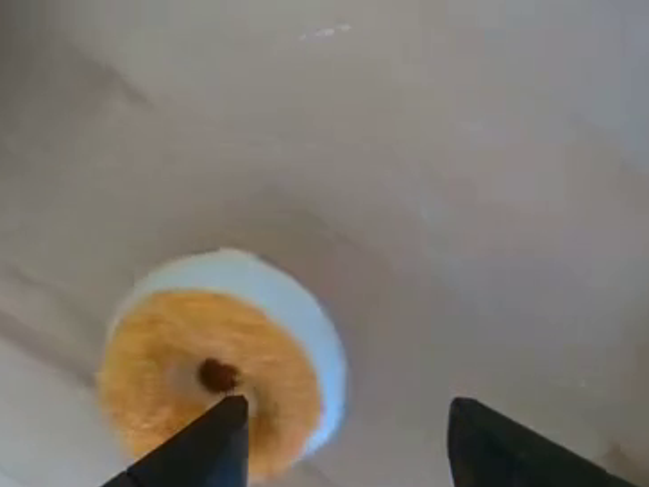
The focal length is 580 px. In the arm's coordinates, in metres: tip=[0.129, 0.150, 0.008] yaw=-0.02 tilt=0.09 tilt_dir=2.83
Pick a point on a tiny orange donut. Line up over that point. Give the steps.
Tiny orange donut: pixel (213, 366)
Spot straight below the gripper: (361, 368)
Gap right in the picture ≈ -0.030 m
Gap up in the picture ≈ 0.006 m
Picture right, in the arm's axes = (cos(yaw), sin(yaw)) = (cos(-0.02), sin(-0.02)) = (1.000, -0.020)
Picture up, in the arm's axes = (-sin(yaw), cos(yaw)) = (0.020, 1.000)
Move = gap right × picture right + gap up × picture up = -0.030 × (1.000, -0.020) + 0.006 × (0.020, 1.000) = (-0.030, 0.007) m
Goal = tip + move = (0.129, 0.150) + (-0.030, 0.007) = (0.099, 0.157) m
Distance to move = √((-0.030)² + 0.007²) = 0.031 m
Lined up already (within 0.02 m)? 0.031 ≥ 0.02, so no
